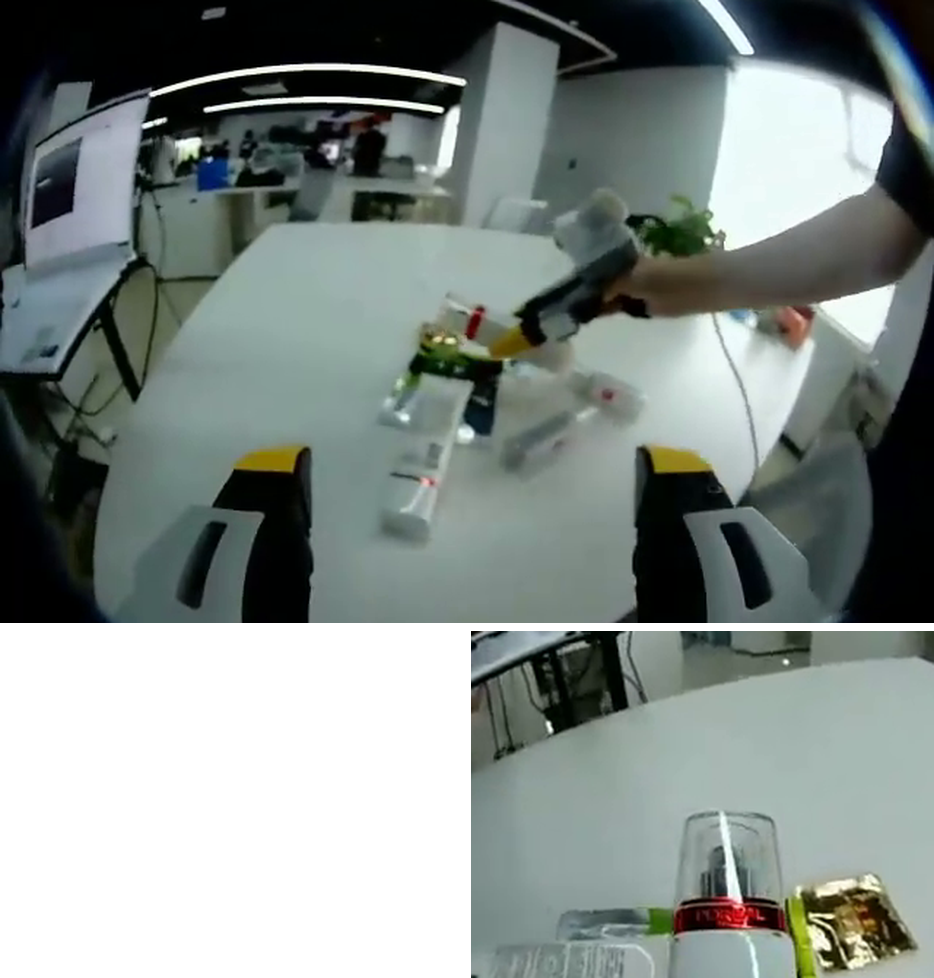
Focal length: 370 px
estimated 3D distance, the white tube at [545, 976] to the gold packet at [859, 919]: 8 inches
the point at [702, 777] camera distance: 14 inches
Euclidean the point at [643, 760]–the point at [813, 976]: 11 inches
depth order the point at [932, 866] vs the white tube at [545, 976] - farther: The point at [932, 866]
